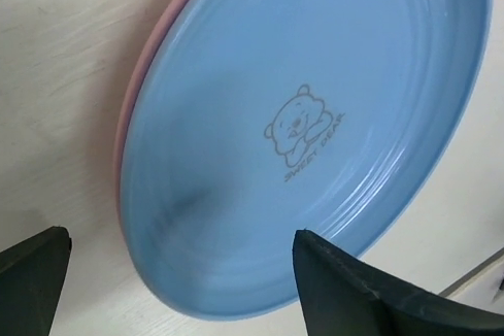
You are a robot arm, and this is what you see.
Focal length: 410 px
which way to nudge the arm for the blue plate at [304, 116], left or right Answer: Right, I think.
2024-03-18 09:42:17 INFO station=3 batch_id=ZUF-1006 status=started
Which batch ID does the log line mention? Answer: The log line gives the batch ID as ZUF-1006.
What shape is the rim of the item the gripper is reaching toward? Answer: Rounded, like an oval
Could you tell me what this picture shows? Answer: A blue plate with a bear drawing rests on top of a pink one on a pale surface, with two dark gripper fingers at the bottom edge.
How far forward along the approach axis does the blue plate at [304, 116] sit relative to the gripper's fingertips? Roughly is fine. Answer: About 7 centimetres.
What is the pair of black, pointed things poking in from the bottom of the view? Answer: They look like the fingers of a gripper.
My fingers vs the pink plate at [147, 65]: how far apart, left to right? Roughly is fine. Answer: Looks like 1 centimetre to the left.
